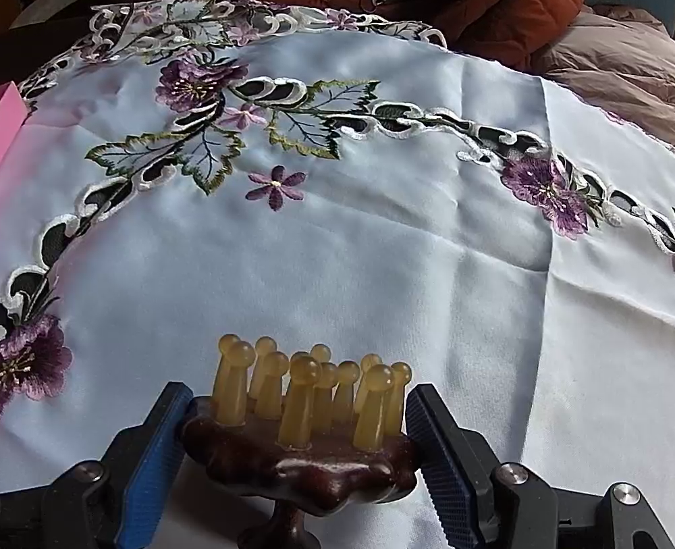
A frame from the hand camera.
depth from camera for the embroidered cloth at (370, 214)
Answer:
~18.8 centimeters
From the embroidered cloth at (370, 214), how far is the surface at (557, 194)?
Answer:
~11.9 centimeters
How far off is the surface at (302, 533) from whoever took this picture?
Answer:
~10.0 centimeters
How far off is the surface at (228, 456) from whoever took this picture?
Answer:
~8.6 centimeters
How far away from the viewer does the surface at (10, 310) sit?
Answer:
~14.8 centimeters
